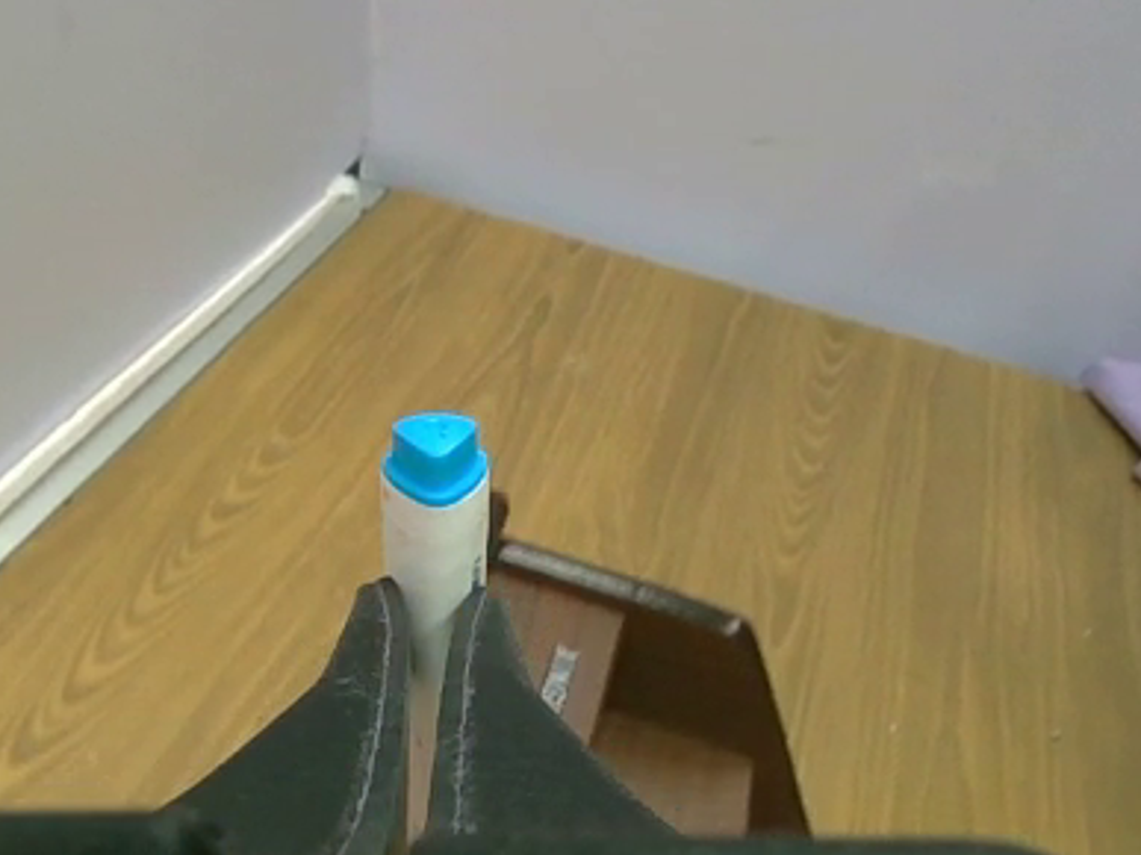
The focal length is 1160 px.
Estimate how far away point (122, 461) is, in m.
0.524
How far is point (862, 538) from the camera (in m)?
0.545
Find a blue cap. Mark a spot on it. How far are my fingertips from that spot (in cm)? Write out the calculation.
Where the fingertips would meet: at (444, 617), depth ≈ 14.9 cm
Blue cap: at (437, 464), depth ≈ 13.7 cm
Ahead = object depth − fingertip depth = 13.7 − 14.9 = -1.2 cm
Right of the fingertips ≈ 0.0 cm
Down from the fingertips ≈ -2.0 cm
Straight-line distance = √(ahead² + right² + down²) = √((-1.2)² + 0.0² + (-2.0)²) = 2.3 cm
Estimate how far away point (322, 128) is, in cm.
72.3
